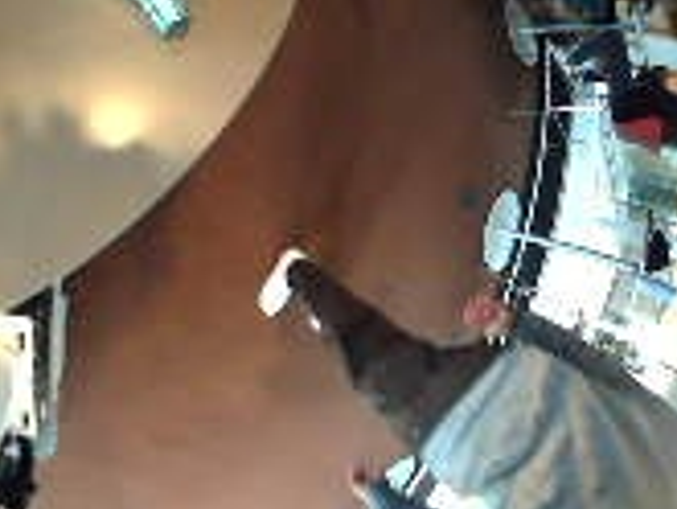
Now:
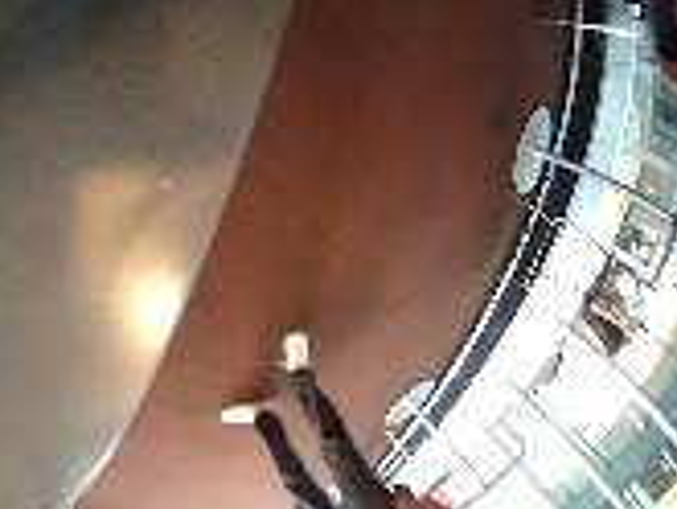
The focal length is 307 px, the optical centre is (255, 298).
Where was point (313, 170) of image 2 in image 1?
[302, 225]
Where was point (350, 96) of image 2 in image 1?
[334, 171]
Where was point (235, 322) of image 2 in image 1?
[224, 352]
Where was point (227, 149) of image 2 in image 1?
[253, 69]
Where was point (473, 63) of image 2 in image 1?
[440, 152]
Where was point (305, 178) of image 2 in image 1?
[295, 231]
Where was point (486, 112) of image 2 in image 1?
[452, 194]
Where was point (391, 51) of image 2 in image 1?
[368, 138]
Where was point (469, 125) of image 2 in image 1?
[437, 204]
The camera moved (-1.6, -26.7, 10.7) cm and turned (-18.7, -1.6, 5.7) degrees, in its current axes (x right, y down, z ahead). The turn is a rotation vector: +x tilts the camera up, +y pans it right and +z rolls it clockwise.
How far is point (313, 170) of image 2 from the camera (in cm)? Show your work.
Match in image 1: (302, 225)
Lens distortion: too large to triangulate
Depth by eye ~ 92.5 cm
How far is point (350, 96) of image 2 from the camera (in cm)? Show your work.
Match in image 1: (334, 171)
Lens distortion: too large to triangulate
Depth by eye ~ 82.6 cm
